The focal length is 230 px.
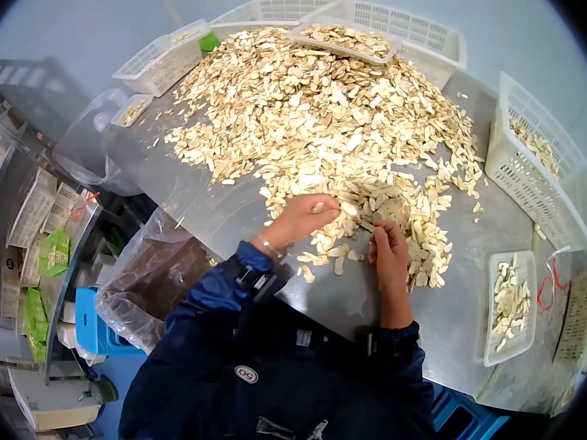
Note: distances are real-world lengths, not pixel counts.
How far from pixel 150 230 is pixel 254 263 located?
49.3cm

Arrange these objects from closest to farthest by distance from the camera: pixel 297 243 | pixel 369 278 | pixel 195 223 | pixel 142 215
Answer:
pixel 369 278, pixel 297 243, pixel 195 223, pixel 142 215

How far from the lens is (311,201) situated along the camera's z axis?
381mm

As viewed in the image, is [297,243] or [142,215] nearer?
[297,243]

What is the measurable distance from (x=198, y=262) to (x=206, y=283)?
79.5cm

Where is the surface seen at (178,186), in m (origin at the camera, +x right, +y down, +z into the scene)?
(-0.329, -0.095, 0.581)

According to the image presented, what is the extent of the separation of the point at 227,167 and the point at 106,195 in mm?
1921

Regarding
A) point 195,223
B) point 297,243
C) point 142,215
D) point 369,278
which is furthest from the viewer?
point 142,215

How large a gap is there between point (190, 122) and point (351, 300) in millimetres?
752

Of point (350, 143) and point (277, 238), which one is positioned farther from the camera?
point (350, 143)

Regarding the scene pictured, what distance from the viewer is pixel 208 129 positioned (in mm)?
618

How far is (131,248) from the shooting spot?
0.60 m

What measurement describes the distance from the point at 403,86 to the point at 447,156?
223 mm

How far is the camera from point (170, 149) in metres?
0.65

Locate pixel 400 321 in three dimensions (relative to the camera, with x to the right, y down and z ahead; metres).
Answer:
(0.185, 0.174, 0.325)

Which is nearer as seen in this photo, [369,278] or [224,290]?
[224,290]

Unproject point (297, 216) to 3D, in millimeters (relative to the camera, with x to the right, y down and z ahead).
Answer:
(6, -5, 370)

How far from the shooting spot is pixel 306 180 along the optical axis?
48.2 centimetres

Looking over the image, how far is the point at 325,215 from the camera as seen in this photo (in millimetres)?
381

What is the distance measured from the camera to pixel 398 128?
0.49m

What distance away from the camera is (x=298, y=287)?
1.428ft

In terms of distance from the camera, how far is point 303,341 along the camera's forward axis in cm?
41.2

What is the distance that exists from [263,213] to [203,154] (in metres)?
0.28
